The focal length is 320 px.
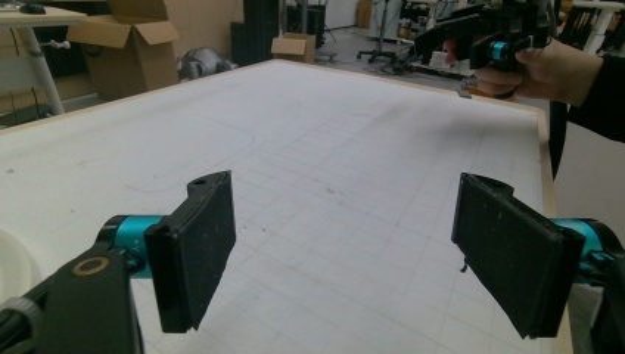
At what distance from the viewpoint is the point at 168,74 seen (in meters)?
2.17

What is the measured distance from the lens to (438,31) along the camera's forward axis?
0.37 m

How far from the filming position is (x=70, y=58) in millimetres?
2113

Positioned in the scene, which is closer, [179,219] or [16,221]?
[179,219]

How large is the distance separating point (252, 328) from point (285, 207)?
4.16 inches

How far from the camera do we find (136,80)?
6.703 ft

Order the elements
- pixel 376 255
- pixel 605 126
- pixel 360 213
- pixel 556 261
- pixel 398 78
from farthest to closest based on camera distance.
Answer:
pixel 398 78
pixel 605 126
pixel 360 213
pixel 376 255
pixel 556 261

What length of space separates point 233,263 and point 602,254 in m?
0.18

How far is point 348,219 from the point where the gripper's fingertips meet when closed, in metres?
0.14

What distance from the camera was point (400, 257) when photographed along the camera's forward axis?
8.49 inches

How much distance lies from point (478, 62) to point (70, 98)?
2655 mm

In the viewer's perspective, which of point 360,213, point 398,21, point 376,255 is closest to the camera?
point 376,255

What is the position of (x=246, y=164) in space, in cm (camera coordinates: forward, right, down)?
(31.1, -6.4, -1.2)

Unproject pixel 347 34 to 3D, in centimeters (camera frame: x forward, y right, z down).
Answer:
(515.4, 55.8, -229.6)

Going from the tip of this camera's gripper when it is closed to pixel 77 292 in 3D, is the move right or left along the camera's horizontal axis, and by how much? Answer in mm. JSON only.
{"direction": "left", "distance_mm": 50}

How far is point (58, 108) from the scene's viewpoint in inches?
63.71

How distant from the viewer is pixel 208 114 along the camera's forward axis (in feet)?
1.36

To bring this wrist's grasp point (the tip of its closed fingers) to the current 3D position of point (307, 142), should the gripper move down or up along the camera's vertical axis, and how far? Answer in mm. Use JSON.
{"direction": "up", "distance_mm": 46}

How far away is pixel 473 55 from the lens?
313 millimetres

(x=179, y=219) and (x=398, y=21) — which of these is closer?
(x=179, y=219)

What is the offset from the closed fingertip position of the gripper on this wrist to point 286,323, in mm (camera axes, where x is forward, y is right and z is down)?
(56, -23, 71)

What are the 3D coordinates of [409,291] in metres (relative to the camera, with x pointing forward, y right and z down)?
(0.192, 0.058, 0.069)

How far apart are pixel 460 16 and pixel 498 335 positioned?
34.7 centimetres

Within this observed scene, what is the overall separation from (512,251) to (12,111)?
260.1 cm

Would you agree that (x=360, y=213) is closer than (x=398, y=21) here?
Yes

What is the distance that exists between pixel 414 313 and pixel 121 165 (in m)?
0.28

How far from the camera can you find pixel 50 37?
1.83 m
